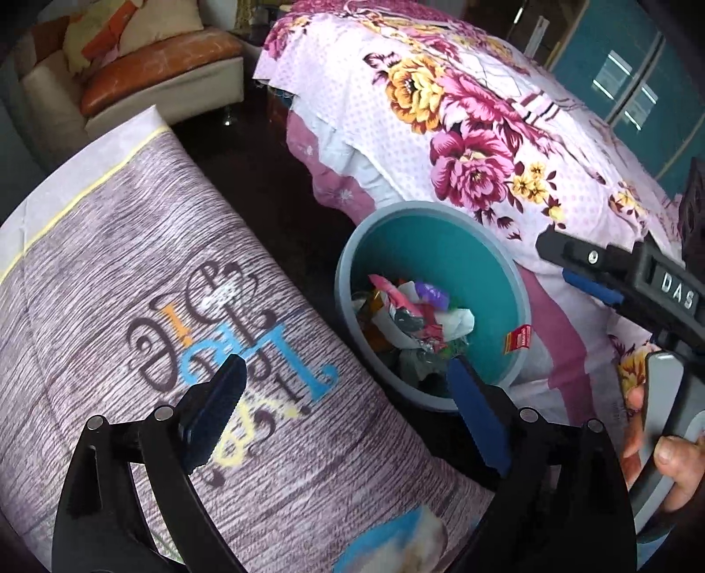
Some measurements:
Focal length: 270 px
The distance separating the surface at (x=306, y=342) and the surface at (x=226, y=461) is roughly 8.8 centimetres.
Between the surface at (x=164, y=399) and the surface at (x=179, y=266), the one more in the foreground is the surface at (x=164, y=399).
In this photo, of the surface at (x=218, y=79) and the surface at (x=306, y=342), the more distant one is the surface at (x=218, y=79).
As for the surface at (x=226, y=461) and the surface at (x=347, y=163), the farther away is the surface at (x=347, y=163).
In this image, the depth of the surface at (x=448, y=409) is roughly 20.6 centimetres.
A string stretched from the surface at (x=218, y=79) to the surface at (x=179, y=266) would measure 97.5 centimetres.
